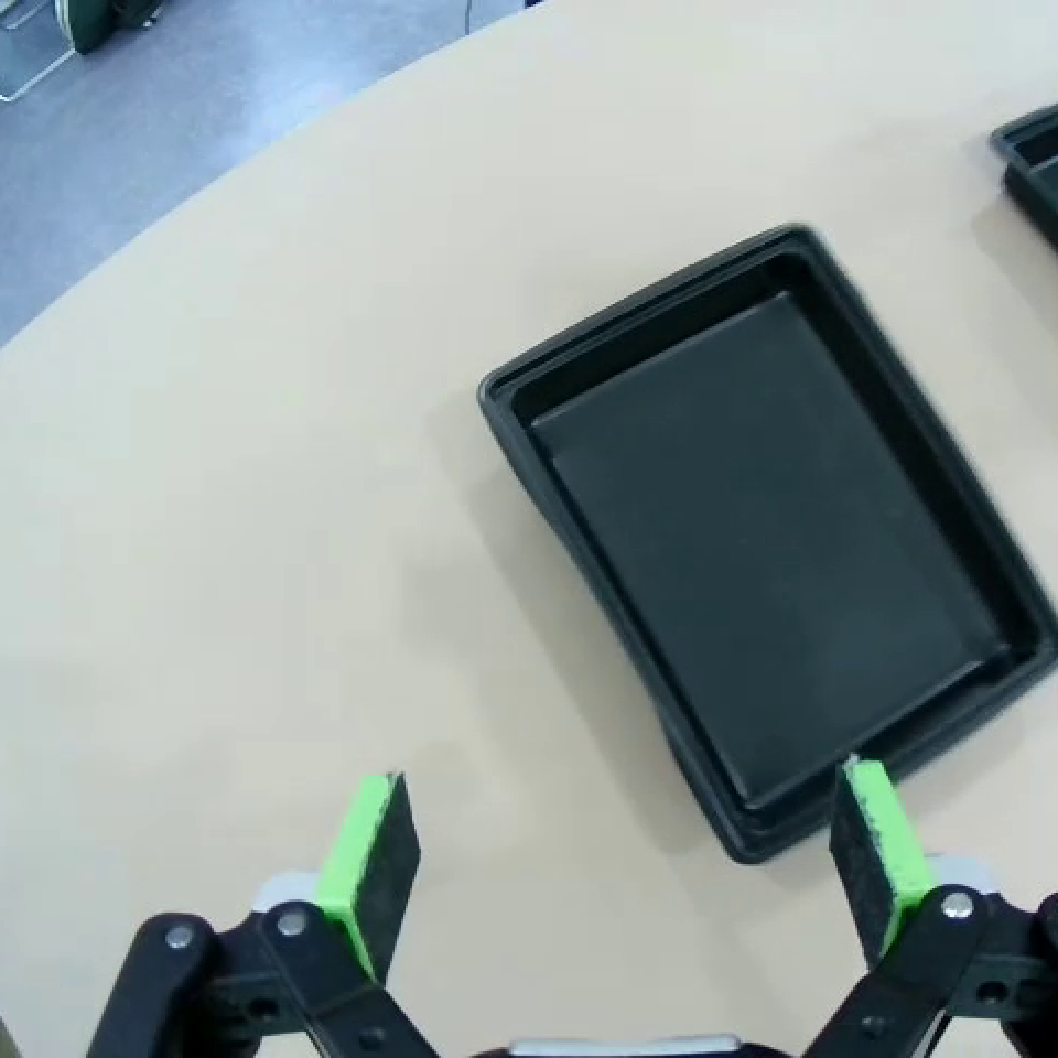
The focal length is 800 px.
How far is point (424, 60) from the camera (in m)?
0.34
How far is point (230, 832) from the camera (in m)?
0.27
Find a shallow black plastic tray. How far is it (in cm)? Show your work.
Pixel: (787, 541)
Edge pixels: (640, 294), (911, 768)
Apparent size = sqrt((911 - 640)^2 + (768 - 294)^2) = 546 px
Physical size ≈ 18.8 cm
Depth = focal length * physical size / apparent size = 800 * 18.8 / 546 = 27.5 cm
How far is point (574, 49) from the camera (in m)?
0.34
